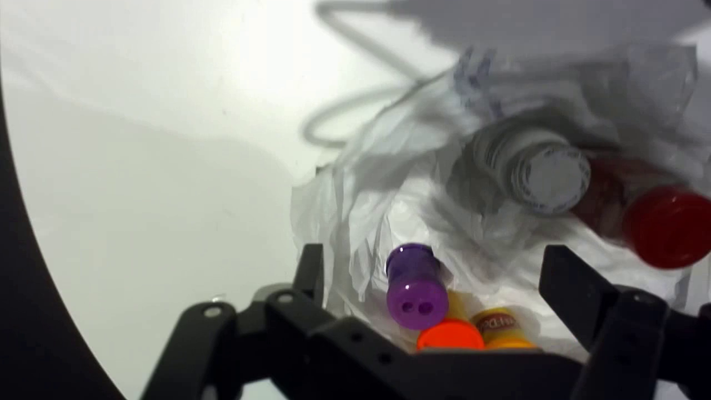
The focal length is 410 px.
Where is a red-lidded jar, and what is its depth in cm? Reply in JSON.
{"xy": [670, 225], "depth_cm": 21.1}
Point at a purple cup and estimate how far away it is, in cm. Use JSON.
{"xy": [416, 300], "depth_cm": 29.5}
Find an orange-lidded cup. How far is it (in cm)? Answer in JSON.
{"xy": [450, 334], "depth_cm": 30.7}
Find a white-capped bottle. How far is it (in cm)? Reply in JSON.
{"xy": [552, 178], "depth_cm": 22.8}
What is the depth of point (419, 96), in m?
0.239
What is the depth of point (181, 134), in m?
0.316
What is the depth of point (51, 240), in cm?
36.2
